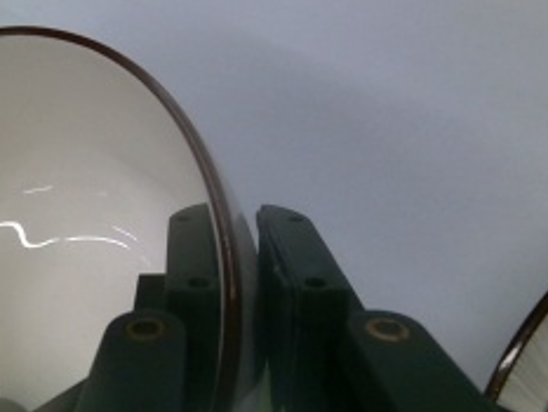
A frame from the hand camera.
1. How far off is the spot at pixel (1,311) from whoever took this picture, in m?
Approx. 0.121m
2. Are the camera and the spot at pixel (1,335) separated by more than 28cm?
Nope
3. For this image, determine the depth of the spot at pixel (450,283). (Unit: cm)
Approx. 13.8cm
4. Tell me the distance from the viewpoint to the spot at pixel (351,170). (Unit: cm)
Approx. 15.1cm
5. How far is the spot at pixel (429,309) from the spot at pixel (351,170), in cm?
Approx. 4.2cm
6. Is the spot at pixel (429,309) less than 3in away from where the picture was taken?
Nope
